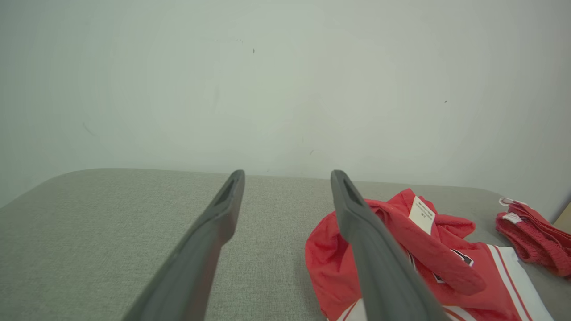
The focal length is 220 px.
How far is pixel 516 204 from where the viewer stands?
0.34 metres

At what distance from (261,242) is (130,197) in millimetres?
219

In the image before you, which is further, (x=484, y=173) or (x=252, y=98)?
(x=484, y=173)

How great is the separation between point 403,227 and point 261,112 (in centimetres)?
44.0

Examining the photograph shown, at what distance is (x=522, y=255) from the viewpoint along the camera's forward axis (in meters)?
0.31

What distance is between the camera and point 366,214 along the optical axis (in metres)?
0.08

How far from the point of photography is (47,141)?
51.2 centimetres

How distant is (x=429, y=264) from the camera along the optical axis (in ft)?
0.62

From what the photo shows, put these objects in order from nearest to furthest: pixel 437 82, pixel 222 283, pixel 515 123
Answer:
pixel 222 283, pixel 437 82, pixel 515 123

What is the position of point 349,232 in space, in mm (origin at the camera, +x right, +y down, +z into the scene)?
(25, 30, 83)

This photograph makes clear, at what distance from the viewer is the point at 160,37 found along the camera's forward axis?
1.534 ft

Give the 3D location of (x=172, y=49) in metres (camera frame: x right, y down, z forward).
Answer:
(-0.247, -0.233, 0.479)

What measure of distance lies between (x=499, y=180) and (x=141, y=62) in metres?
1.19

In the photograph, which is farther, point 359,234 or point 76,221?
point 76,221

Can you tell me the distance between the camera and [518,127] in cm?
69.0

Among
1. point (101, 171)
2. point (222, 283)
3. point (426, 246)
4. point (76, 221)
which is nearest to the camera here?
point (426, 246)

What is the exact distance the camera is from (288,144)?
0.61m

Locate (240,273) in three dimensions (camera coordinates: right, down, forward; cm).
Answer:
(-4.6, 12.7, 23.2)

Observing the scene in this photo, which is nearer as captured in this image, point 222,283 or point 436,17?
point 222,283

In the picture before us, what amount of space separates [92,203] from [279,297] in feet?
0.97

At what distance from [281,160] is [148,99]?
1.189 ft

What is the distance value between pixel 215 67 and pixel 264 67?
0.11m

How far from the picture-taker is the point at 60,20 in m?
0.42
